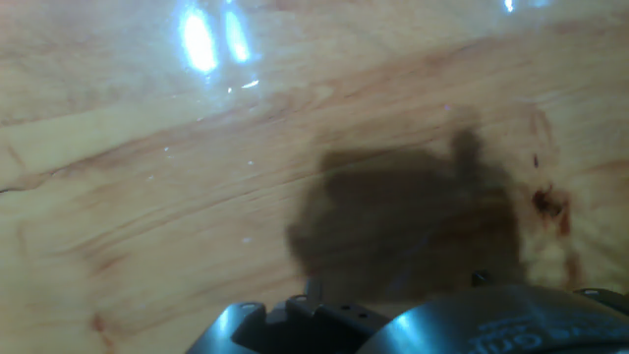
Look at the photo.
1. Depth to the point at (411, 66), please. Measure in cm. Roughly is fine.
It's about 40 centimeters away.
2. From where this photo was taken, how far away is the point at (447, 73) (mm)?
Depth: 408 millimeters.
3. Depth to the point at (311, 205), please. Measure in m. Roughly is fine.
About 0.42 meters.
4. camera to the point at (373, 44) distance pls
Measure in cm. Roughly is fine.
Looks like 40 centimeters.
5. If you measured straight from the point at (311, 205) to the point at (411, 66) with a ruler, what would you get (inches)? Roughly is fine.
The distance is about 6 inches.
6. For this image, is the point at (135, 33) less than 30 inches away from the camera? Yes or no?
yes
